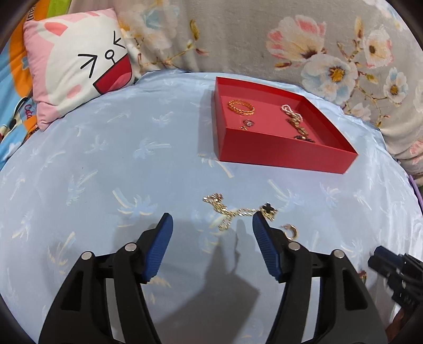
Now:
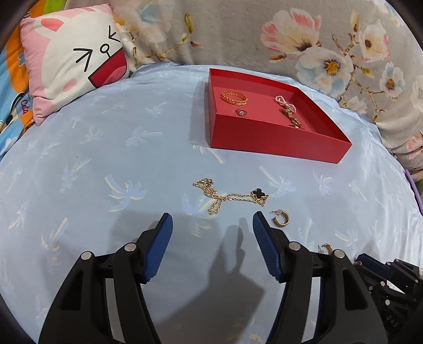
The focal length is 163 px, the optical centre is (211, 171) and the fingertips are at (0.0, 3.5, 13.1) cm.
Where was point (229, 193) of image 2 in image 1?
[239, 208]
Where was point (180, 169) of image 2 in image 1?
[189, 183]
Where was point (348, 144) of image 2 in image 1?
[354, 154]
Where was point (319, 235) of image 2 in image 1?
[326, 247]
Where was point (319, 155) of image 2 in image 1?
[325, 166]
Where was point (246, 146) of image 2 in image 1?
[254, 159]
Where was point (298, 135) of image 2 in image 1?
[305, 147]
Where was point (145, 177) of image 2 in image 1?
[154, 192]
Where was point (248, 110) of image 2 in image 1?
[256, 120]
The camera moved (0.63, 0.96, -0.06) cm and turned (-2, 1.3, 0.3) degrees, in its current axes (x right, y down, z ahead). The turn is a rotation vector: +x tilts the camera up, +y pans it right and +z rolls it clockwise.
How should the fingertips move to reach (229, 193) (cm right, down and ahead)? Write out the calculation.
In image 1: (239, 208)
Lens distortion: small
Corrected for the turn = (239, 208) rotated by (2, -1.3, -0.3) degrees = (235, 202)
Shift in y = 202 - 193 = 9 px, too small to triangulate
Estimated depth ≈ 16.1 cm
Right of the camera = (x - centre x) * depth / focal length = (229 - 211) * 16.1 / 163 = 1.8 cm
Down from the camera = (y - centre y) * depth / focal length = (193 - 171) * 16.1 / 163 = 2.2 cm
From the fingertips = (right, down, depth) - fingertips = (1.8, 2.2, 16.1) - (0.0, 3.5, 13.1) = (1.8, -1.3, 3.0) cm
Between the fingers? no
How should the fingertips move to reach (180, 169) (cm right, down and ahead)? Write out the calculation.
In image 1: (189, 183)
Lens distortion: small
Corrected for the turn = (189, 183) rotated by (2, -1.3, -0.3) degrees = (185, 177)
Shift in y = 177 - 169 = 8 px, too small to triangulate
Estimated depth ≈ 17.3 cm
Right of the camera = (x - centre x) * depth / focal length = (180 - 211) * 17.3 / 163 = -3.3 cm
Down from the camera = (y - centre y) * depth / focal length = (169 - 171) * 17.3 / 163 = -0.2 cm
From the fingertips = (right, down, depth) - fingertips = (-3.3, -0.2, 17.3) - (0.0, 3.5, 13.1) = (-3.3, -3.7, 4.2) cm
Between the fingers? no
